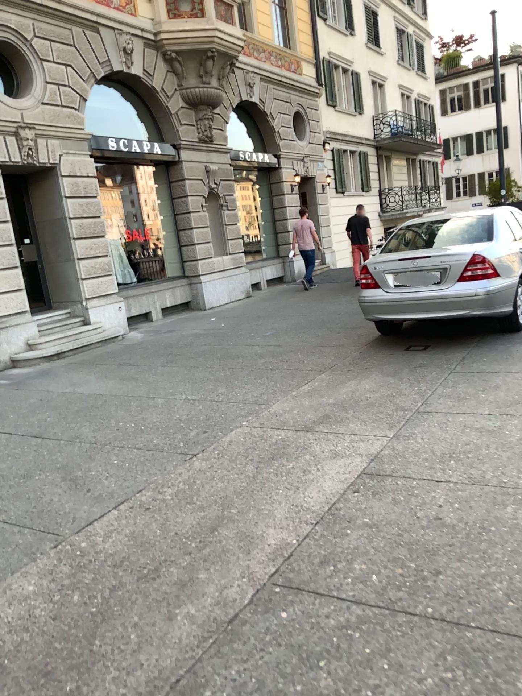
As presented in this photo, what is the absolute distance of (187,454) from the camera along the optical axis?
4109 mm

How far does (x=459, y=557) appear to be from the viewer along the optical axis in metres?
2.44

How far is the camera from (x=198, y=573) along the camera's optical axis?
2609mm

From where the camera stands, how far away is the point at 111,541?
3.01 m

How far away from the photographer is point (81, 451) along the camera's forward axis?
440cm

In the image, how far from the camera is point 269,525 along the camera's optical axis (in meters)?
2.96

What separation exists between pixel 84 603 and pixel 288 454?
172 cm

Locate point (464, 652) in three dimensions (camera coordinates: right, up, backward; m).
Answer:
(0.68, -1.02, -1.92)

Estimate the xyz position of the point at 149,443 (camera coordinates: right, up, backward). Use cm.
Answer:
(-86, -74, -441)

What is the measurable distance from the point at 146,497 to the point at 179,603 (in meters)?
1.13

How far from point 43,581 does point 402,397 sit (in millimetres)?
3032

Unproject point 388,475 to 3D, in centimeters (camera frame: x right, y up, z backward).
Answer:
(73, -74, -331)

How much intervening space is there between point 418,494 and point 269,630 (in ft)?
3.94

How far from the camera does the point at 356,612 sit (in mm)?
2203

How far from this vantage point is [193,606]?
238 cm

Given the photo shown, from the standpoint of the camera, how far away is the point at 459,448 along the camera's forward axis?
11.6 feet
